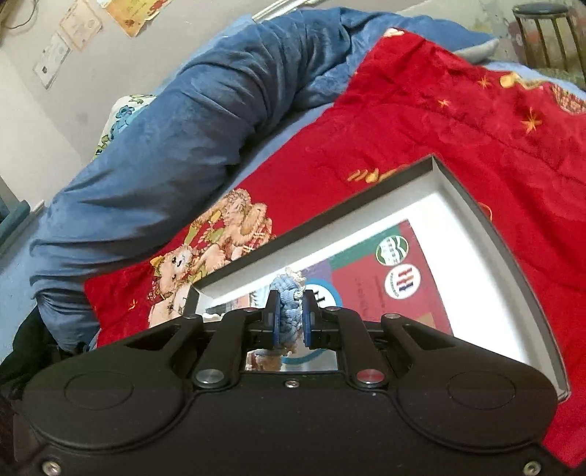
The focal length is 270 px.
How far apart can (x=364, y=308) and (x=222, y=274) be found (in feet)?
0.601

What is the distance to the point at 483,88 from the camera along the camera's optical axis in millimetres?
274

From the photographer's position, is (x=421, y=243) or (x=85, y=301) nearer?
(x=421, y=243)

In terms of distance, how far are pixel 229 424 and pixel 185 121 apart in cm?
59.6

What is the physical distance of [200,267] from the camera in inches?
17.07

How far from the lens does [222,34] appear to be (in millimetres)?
847

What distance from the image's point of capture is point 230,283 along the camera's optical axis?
32.1cm

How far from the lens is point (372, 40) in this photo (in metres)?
0.529

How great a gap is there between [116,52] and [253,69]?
0.865m

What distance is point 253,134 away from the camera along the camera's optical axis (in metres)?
0.677

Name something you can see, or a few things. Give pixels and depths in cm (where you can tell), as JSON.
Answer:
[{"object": "printed colourful card", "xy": [395, 279], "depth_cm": 20.4}, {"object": "blue braided cord bracelet", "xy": [288, 315]}]

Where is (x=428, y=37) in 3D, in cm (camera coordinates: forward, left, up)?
(39.5, -27.6, 38.6)

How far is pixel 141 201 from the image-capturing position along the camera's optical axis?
559 millimetres

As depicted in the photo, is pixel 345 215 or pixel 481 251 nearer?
pixel 481 251

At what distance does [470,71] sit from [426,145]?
18.0 cm

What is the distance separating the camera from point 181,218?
2.041 feet

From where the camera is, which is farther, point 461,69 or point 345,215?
point 461,69

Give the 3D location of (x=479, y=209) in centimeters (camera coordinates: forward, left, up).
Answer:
(15.4, -12.8, 1.4)
